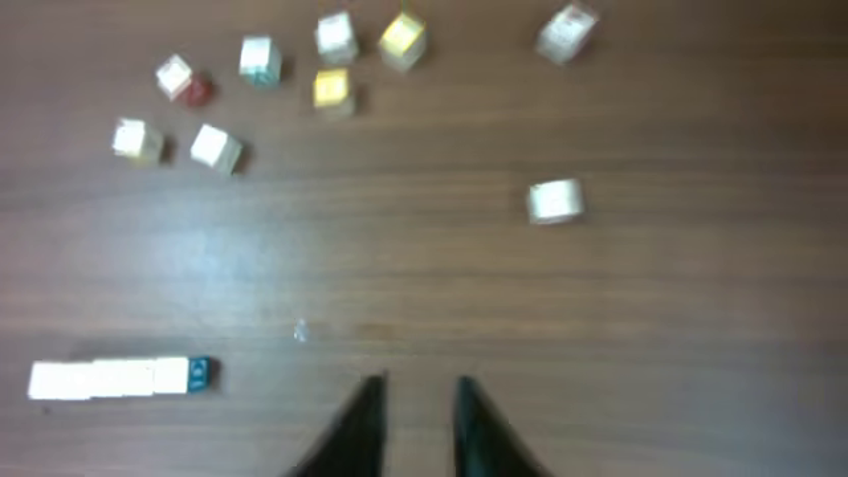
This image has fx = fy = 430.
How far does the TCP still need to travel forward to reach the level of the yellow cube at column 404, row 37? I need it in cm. 39.5 cm.
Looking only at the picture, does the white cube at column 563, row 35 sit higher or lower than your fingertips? Higher.
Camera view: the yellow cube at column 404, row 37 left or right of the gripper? Left.
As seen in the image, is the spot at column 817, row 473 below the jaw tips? Yes.
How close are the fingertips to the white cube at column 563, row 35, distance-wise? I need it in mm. 409 mm.
